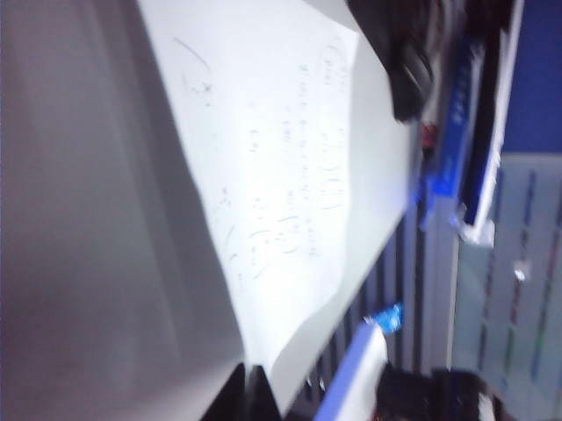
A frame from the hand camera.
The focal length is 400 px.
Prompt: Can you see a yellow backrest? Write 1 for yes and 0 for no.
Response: 0

